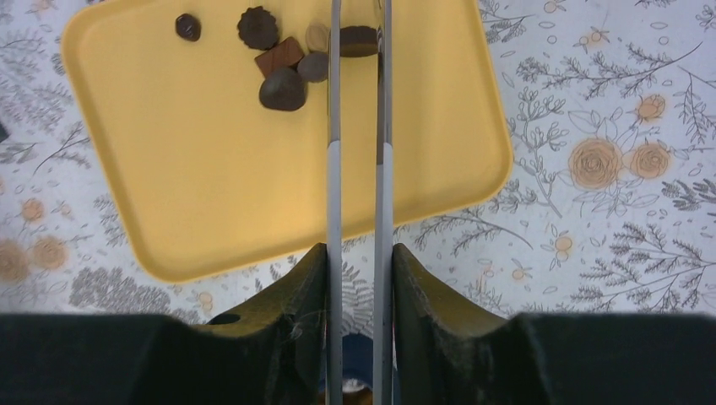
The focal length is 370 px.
camera-to-yellow tray at (212, 169) distance ... 29 cm.
the spot at pixel (373, 46) or the spot at pixel (21, 288) in front ... The spot at pixel (373, 46).
camera range to the spot at pixel (98, 172) ... 30 cm.
the spot at pixel (447, 128) camera range ... 28 cm.
which farther the spot at pixel (18, 256) or the spot at pixel (582, 348) ... The spot at pixel (18, 256).
the spot at pixel (174, 72) depth from viewpoint ... 28 cm.
spatial distance the yellow tray at (212, 169) to the spot at pixel (373, 46) ... 16 cm.
